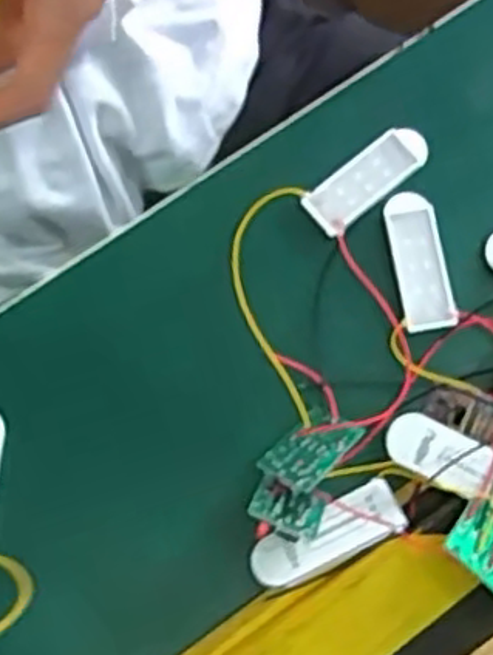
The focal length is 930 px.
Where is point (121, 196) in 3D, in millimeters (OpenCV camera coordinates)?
(-67, -72, 505)

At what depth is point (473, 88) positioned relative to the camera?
402 millimetres

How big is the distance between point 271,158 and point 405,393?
11.3cm

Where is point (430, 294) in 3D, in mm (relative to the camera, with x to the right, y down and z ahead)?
(75, -14, 374)

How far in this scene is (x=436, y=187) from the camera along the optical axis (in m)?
0.386

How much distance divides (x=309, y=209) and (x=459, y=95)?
0.290ft

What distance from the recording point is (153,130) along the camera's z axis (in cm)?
49.2

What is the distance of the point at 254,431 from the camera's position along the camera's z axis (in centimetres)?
36.4

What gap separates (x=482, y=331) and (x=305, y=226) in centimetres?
8.5

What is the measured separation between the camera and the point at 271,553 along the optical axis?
35.3 cm

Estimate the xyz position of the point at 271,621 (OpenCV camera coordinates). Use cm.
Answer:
(1.0, 10.6, 34.5)

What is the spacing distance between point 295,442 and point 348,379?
0.112ft

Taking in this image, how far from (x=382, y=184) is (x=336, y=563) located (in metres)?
0.152

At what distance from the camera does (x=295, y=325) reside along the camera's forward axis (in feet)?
1.226

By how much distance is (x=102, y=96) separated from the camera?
1.549ft

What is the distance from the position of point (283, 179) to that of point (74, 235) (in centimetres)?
17.6

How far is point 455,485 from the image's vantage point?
0.342 metres

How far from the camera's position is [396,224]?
0.378 meters
